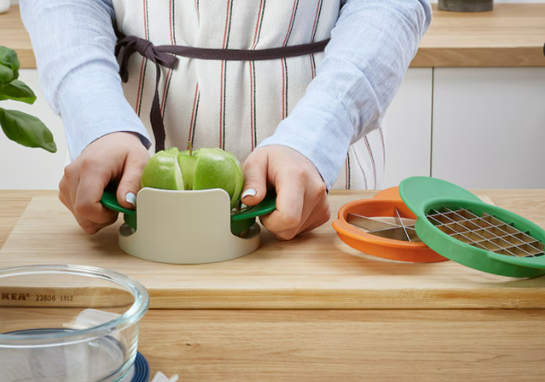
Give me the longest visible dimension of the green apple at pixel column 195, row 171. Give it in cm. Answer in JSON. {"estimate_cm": 7.8}
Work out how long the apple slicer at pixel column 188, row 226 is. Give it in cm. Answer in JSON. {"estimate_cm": 12.7}
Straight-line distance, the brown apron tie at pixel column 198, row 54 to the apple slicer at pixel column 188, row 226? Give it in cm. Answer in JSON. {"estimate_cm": 28.2}
